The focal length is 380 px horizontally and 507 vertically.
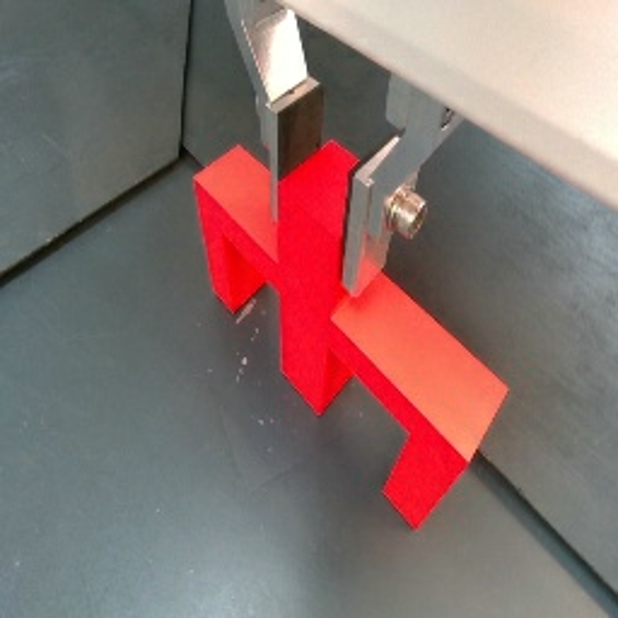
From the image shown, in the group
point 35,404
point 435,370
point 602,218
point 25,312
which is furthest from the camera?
point 25,312

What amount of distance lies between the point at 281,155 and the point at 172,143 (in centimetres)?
19.1

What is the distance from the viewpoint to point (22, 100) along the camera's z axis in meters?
0.240

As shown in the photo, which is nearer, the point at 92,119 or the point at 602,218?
the point at 602,218

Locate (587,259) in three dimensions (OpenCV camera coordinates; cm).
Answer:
(13.1, -1.8, 17.2)

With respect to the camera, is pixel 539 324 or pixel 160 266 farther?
pixel 160 266

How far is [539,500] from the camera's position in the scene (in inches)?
7.01

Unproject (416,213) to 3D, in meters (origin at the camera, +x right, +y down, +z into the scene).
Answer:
(0.034, -0.022, 0.111)

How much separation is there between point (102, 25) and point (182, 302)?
0.533 ft

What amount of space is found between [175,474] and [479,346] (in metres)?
0.162

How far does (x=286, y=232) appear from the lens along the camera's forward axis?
154mm

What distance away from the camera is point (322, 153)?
0.152 metres

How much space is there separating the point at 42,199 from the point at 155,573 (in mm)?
195

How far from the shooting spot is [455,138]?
20.1 cm

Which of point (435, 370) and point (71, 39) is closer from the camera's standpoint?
point (435, 370)

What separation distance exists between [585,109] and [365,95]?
0.185 metres

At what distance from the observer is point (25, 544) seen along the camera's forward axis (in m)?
0.172

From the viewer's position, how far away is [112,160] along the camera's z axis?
0.889 feet

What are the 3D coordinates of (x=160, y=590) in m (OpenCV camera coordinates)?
(-0.063, 0.093, 0.166)

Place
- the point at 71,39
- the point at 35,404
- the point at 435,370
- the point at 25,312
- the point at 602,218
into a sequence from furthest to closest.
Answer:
the point at 71,39 > the point at 25,312 > the point at 35,404 > the point at 602,218 > the point at 435,370

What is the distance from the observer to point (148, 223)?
0.271m

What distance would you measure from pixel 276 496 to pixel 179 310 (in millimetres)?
106

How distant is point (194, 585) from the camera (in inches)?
6.59
